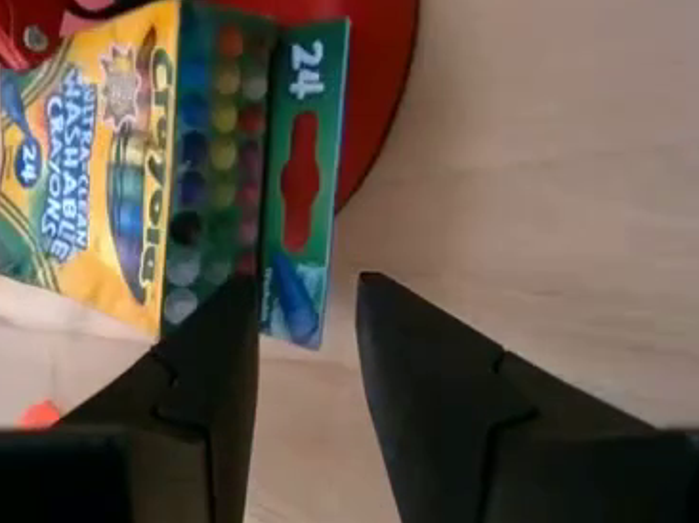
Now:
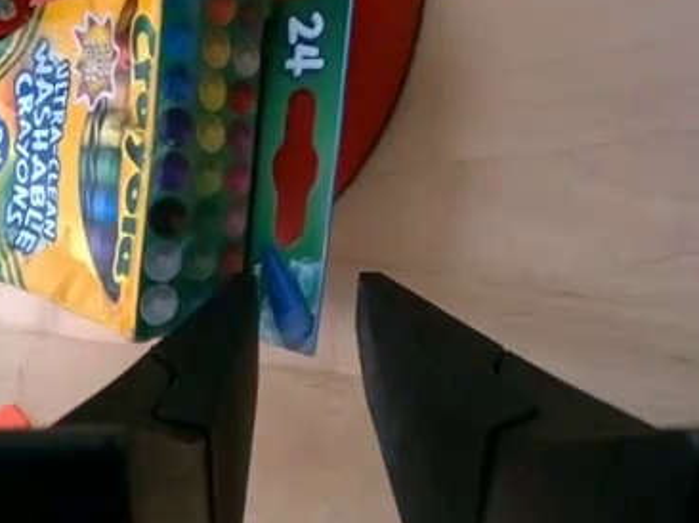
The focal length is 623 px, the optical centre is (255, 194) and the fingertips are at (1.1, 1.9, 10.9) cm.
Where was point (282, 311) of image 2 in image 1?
[291, 310]
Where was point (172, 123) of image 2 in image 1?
[189, 145]
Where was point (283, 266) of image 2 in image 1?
[291, 270]
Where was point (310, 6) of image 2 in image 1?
[311, 36]
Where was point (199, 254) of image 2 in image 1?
[215, 261]
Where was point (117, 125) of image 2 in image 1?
[140, 145]
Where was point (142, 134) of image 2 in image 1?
[162, 154]
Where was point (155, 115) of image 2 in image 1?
[174, 138]
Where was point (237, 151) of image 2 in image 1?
[248, 169]
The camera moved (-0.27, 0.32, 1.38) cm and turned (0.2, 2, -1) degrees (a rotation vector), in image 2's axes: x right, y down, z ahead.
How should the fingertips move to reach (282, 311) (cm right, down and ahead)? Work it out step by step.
Same point in image 1: (291, 310)
Lens distortion: small
Without the rotation = (291, 310) rotated by (-0.2, -2, 1) degrees = (267, 313)
Disparity in x = 267 - 282 = -15 px
Pixels from centre = 267 - 255 = 12 px
Depth = (focal length * move right - pixels from centre * move ahead) / disparity = (623 * (-0.27) - 12 * 1.38) / (-15) = (-168.21 - 16.56) / (-15) = -184.77 / (-15) = 12.3 cm
Right of the camera = (x - centre x) * depth / focal length = (282 - 255) * 12.3 / 623 = 0.5 cm
Down from the camera = (y - centre y) * depth / focal length = (311 - 194) * 12.3 / 623 = 2.3 cm
Offset = (right, down, depth) - fingertips = (0.5, 2.3, 12.3) - (1.1, 1.9, 10.9) = (-0.6, 0.4, 1.4) cm
Between the fingers? maybe
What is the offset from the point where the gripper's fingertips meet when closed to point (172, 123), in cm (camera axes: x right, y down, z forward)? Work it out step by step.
Same point in image 1: (189, 145)
Lens distortion: small
Without the rotation = (189, 145) rotated by (-0.2, -2, 1) degrees = (168, 146)
Disparity in y = 146 - 123 = 23 px
Pixels from centre = 146 - 194 = -48 px
Depth = (focal length * move down - pixels from centre * move ahead) / disparity = (623 * 0.32 - (-48) * 1.38) / 23 = (199.36 - (-66.24)) / 23 = 265.6 / 23 = 11.5 cm
Right of the camera = (x - centre x) * depth / focal length = (172 - 255) * 11.5 / 623 = -1.5 cm
Down from the camera = (y - centre y) * depth / focal length = (123 - 194) * 11.5 / 623 = -1.3 cm
Offset = (right, down, depth) - fingertips = (-1.5, -1.3, 11.5) - (1.1, 1.9, 10.9) = (-2.6, -3.2, 0.6) cm
Between the fingers? no
